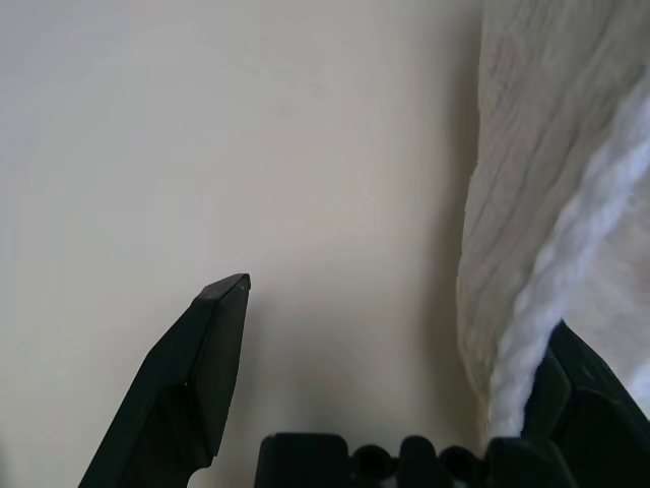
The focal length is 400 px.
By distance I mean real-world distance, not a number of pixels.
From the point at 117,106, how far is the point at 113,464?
255mm

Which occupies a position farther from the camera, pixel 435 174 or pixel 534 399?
pixel 435 174

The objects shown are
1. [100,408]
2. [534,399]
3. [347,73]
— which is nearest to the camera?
[534,399]

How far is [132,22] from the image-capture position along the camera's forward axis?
31.1 centimetres

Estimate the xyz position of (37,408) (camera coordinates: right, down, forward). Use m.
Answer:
(-0.115, 0.063, 0.160)

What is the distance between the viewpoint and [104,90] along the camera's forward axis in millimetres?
268

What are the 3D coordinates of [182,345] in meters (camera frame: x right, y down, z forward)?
(-0.029, 0.020, 0.083)

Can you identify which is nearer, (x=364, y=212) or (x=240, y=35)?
(x=364, y=212)

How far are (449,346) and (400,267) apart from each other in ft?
0.127

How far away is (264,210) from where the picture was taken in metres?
0.200

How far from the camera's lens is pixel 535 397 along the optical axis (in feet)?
0.269

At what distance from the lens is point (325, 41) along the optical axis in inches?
10.74

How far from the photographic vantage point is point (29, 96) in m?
0.273

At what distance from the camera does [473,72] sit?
239mm

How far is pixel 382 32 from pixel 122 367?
0.256 m

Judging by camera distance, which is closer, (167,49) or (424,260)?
(424,260)

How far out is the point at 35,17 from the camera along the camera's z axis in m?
0.326

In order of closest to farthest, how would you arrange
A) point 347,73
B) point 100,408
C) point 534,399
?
point 534,399 → point 100,408 → point 347,73

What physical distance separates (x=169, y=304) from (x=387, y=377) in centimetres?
9.9

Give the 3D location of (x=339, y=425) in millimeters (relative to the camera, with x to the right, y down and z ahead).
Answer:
(6, 63, 144)

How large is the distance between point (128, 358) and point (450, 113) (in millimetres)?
202

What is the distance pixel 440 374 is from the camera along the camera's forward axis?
149 millimetres
